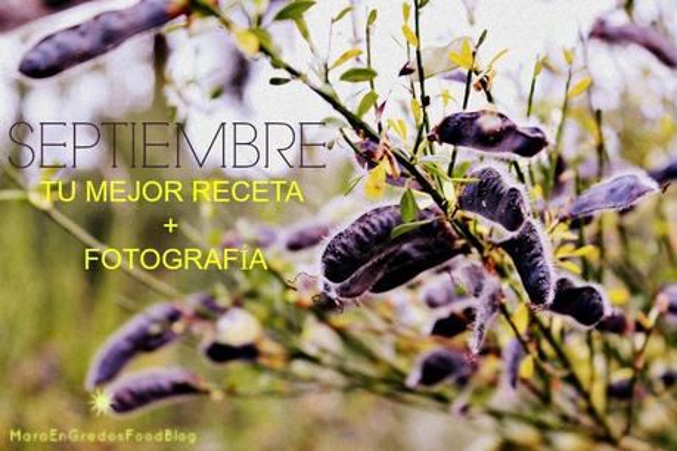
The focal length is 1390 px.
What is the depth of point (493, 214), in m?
0.374
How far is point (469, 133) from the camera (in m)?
0.375
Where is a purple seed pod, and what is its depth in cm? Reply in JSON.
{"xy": [384, 252], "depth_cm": 38.2}
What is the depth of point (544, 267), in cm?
37.4
